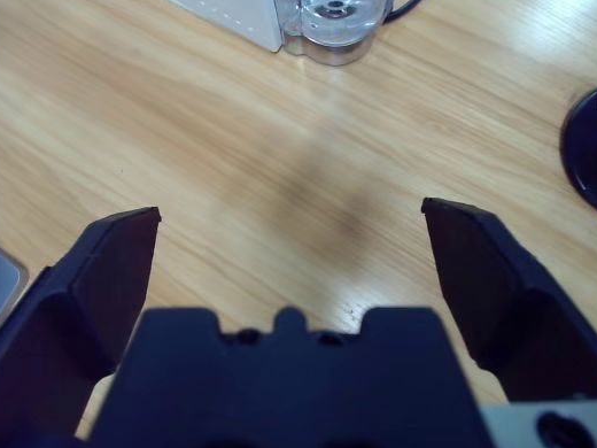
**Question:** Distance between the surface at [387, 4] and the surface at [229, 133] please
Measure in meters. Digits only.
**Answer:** 0.154

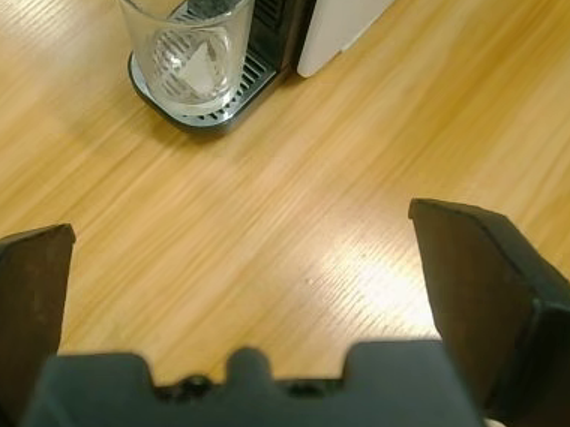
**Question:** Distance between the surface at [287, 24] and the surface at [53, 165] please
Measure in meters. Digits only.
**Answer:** 0.174

